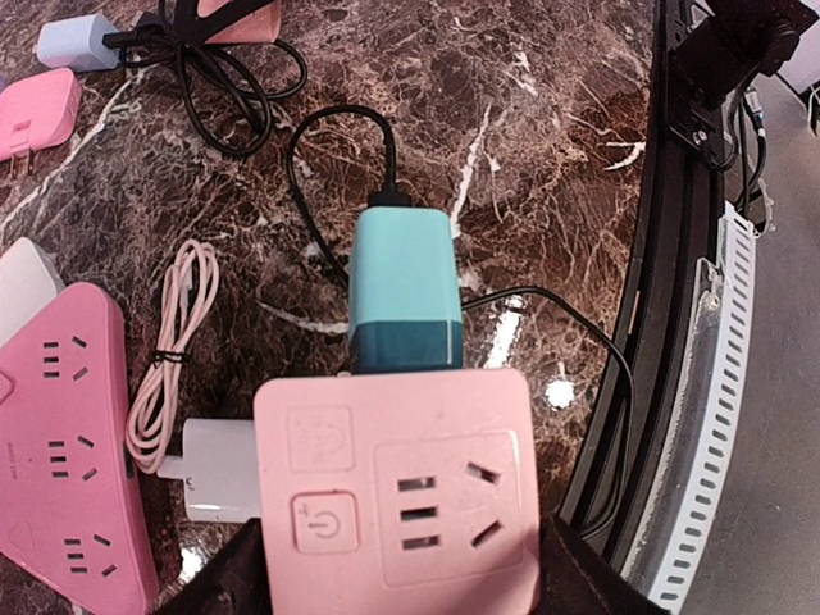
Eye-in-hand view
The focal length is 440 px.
Assess: does a 3 inches forward motion of the gripper take the fingertips past the teal plug? Reply YES or NO.
YES.
Is the pink power strip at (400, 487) too far for the gripper's fingertips, given they can travel 1.6 inches at most? Reply YES or NO.
NO.
To move away from the teal plug, should the gripper go up or down in the image?
Down.
